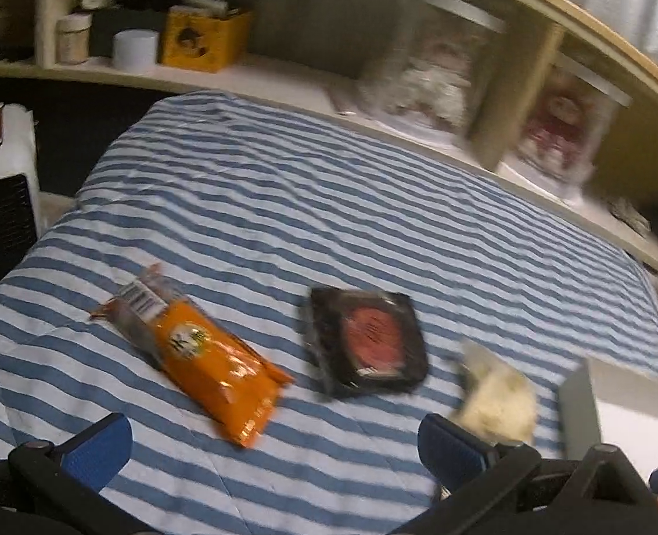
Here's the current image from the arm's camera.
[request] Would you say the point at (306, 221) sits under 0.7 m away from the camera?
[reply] Yes.
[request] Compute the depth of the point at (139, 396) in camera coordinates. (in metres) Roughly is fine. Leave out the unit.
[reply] 0.22
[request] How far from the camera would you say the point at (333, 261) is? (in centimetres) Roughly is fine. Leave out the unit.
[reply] 36
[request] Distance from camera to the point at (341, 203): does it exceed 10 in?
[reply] Yes.
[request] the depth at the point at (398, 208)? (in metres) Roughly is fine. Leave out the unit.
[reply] 0.46
